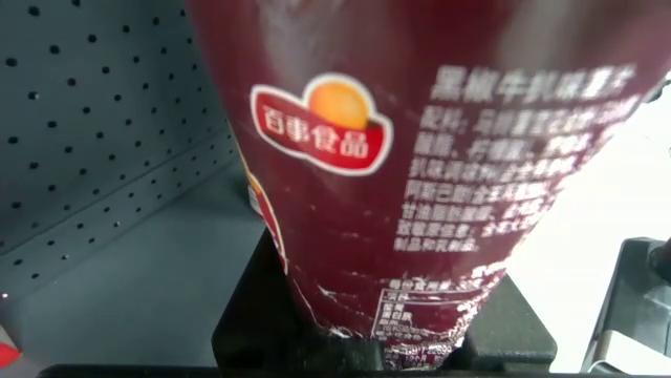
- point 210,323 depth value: 29.6 centimeters
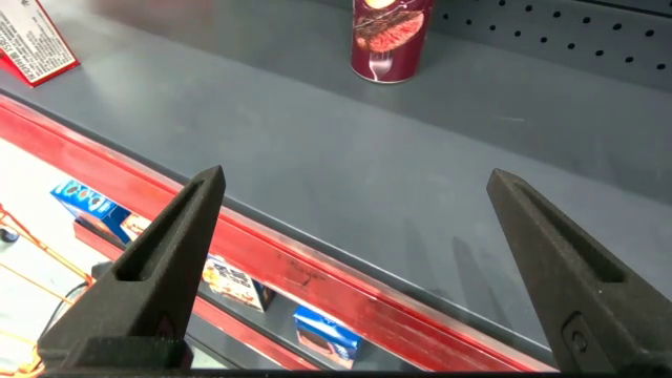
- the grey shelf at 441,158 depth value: 25.8 centimeters
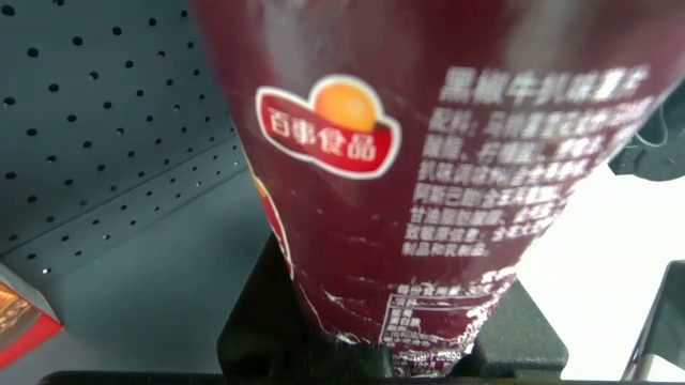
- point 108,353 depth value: 26.2 centimeters
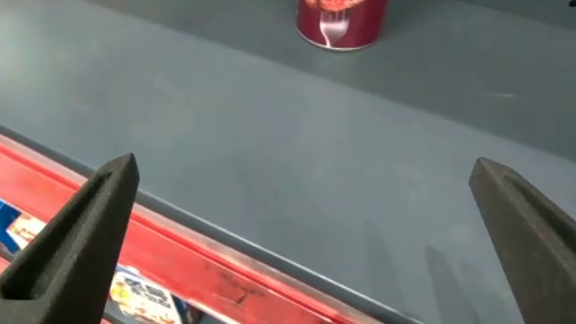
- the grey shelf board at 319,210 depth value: 22.8 centimeters
